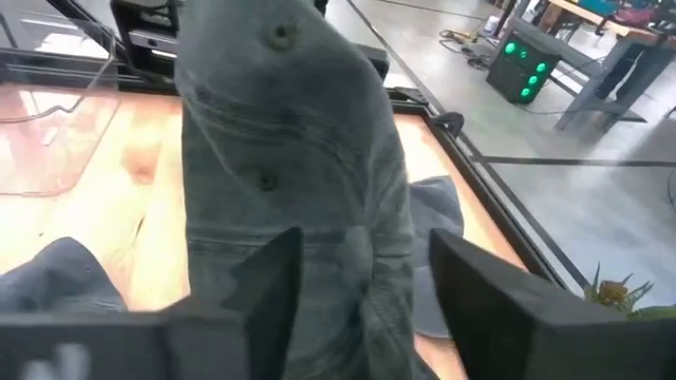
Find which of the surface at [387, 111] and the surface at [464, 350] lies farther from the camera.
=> the surface at [387, 111]
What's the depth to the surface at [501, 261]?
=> around 81 millimeters
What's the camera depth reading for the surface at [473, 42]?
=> around 4181 millimeters
